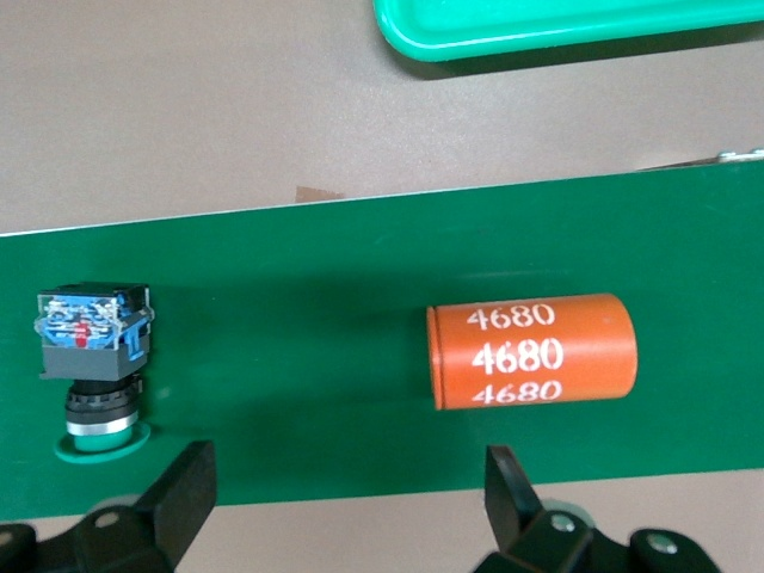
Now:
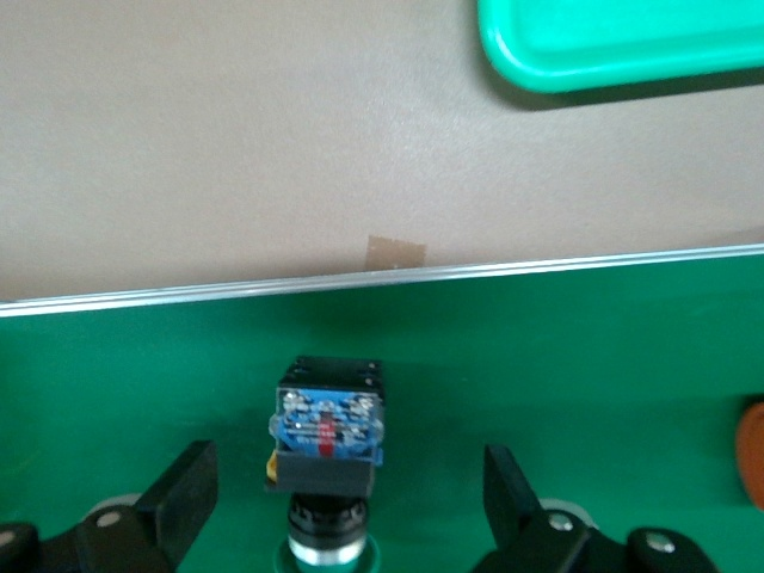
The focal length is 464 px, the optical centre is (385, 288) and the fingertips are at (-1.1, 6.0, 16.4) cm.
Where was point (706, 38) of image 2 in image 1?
[562, 19]
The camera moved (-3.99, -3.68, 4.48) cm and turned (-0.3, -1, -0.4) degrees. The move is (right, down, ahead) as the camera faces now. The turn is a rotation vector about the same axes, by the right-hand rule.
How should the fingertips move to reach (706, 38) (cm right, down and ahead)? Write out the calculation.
Same point in image 1: (562, 19)
Lens distortion: small
Without the rotation = (562, 19) rotated by (0.3, 1, 0.4) degrees = (574, 15)
Shift in x = 574 - 706 = -132 px
Pixels from centre = 574 - 385 = 189 px
Depth = (focal length * move right - pixels from centre * move ahead) / shift = (464 * (-3.99) - 189 * 4.48) / (-132) = (-1851.36 - 846.72) / (-132) = -2698.08 / (-132) = 20.4 cm
Right of the camera ~ 14.3 cm
Down from the camera ~ -11.1 cm
Offset = (right, down, depth) - fingertips = (14.3, -11.1, 20.4) - (-1.1, 6.0, 16.4) = (15.4, -17.1, 4.0) cm
Is that point where the fingertips would close? no
